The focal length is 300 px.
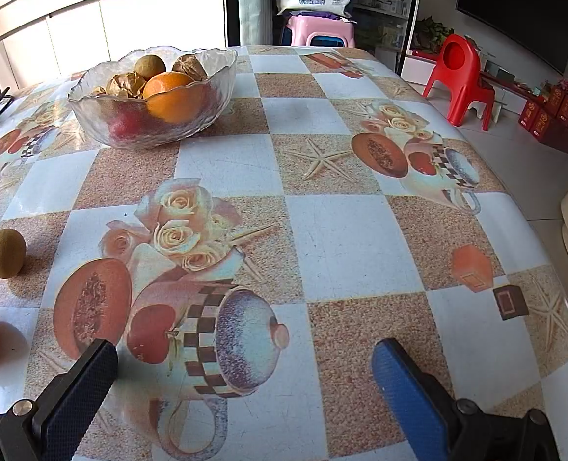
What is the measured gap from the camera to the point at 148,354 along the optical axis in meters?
0.098

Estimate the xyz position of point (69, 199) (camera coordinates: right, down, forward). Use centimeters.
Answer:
(-12.6, -2.1, 14.6)

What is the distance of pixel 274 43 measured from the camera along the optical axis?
1244 millimetres

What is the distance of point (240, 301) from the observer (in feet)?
0.387

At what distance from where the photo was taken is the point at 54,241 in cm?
12.6

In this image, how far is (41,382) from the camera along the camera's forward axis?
0.263 feet

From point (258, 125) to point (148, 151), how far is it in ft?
0.259

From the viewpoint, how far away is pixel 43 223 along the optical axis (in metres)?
0.133

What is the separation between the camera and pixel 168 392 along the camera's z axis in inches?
3.55

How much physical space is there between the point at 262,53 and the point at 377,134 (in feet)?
0.680

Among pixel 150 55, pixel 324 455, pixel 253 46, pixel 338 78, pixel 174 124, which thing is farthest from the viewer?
pixel 253 46

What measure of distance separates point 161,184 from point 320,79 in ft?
0.671

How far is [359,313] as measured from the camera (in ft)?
0.393

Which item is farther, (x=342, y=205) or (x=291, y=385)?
(x=342, y=205)

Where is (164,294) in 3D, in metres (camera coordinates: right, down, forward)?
(-0.049, 0.026, 0.115)

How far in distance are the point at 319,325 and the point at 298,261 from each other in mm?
32

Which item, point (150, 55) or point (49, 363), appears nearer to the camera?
point (49, 363)

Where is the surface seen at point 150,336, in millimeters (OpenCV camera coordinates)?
(-51, 41, 103)

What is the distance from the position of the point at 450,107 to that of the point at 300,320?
6.272 feet

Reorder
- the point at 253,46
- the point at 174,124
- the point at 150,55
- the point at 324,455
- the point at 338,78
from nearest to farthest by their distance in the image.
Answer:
the point at 324,455 → the point at 174,124 → the point at 150,55 → the point at 338,78 → the point at 253,46

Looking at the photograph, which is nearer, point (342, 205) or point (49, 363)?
point (49, 363)

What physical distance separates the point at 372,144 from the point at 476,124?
2.010 m

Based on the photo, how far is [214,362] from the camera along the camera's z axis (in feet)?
0.329
